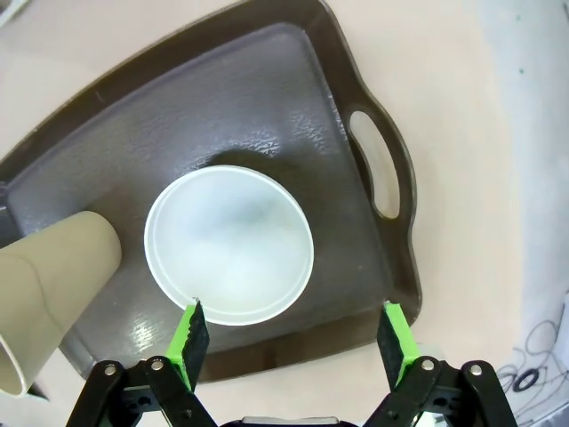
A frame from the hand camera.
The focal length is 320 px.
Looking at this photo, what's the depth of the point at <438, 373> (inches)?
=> roughly 3.2 inches
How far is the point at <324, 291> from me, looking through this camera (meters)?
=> roughly 0.265 meters
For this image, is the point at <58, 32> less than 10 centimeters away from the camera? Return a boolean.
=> false
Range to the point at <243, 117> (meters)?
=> roughly 0.227 meters
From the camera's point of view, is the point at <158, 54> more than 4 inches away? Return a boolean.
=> true
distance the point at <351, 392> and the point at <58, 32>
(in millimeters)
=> roughly 478 millimeters
